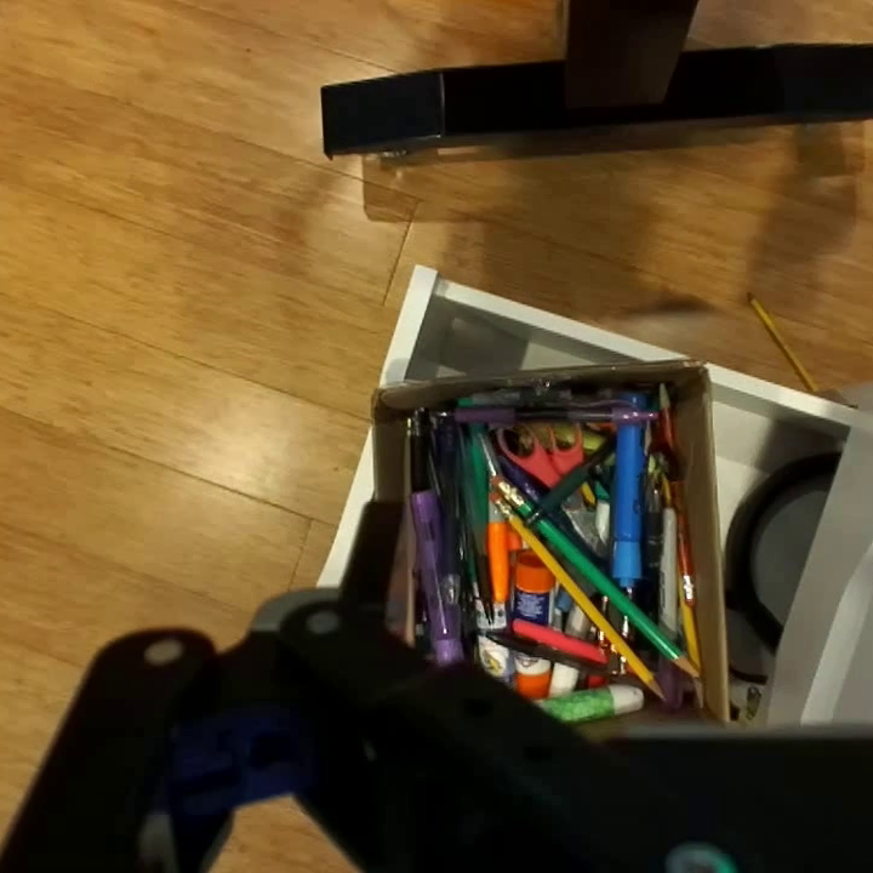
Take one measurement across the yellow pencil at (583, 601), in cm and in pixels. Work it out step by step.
Physical size ≈ 14.4 cm
Opposite edges: (511, 516), (664, 697)
Apparent size = √((664 − 511)² + (697 − 516)²) = 237 px
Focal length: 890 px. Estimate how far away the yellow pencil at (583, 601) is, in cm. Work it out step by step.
Distance from the camera = focal length × physical size / apparent size = 890 × 14.4 / 237 = 54.1 cm
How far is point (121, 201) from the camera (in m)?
1.110
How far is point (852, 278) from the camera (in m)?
1.037
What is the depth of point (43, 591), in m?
1.119
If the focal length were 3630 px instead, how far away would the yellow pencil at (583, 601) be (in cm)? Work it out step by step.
Distance from the camera = focal length × physical size / apparent size = 3630 × 14.4 / 237 = 220.6 cm
